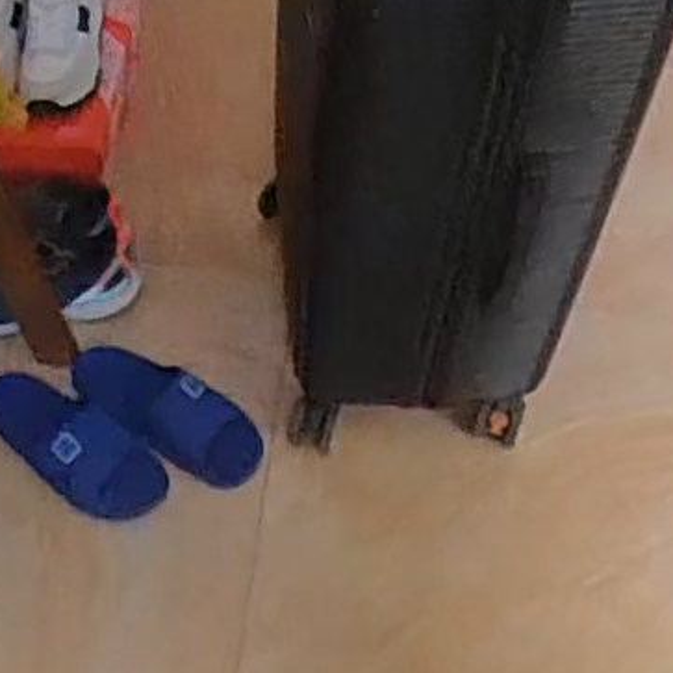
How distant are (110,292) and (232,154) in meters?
0.570

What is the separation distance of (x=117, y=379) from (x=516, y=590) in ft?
1.781

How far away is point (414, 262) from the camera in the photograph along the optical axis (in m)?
1.225

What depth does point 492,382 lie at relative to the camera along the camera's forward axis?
4.485ft

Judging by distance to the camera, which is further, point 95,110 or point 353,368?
point 95,110

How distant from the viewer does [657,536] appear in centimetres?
142.4

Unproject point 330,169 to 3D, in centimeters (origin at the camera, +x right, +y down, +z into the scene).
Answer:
(-0.6, -15.9, 111.0)

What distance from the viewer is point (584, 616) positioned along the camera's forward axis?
4.433 ft

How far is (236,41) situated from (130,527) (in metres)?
1.192

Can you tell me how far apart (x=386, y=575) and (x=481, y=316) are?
32.5cm

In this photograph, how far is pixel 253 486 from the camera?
1.416 meters

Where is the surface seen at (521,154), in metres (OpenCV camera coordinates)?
(0.171, -0.170, 1.107)

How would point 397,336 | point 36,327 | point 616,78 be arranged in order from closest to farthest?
point 616,78 → point 397,336 → point 36,327

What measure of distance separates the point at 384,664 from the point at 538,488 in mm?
299

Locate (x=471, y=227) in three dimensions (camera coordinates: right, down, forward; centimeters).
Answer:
(13.5, -11.0, 119.0)

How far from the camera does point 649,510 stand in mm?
1442

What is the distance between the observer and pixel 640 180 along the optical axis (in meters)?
1.696

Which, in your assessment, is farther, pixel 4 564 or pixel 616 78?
pixel 4 564

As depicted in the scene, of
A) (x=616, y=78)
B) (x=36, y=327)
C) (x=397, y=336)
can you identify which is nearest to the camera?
(x=616, y=78)

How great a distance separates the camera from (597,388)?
59.58 inches

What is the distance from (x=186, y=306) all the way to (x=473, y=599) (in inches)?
20.96

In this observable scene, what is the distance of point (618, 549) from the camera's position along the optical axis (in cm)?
140.9
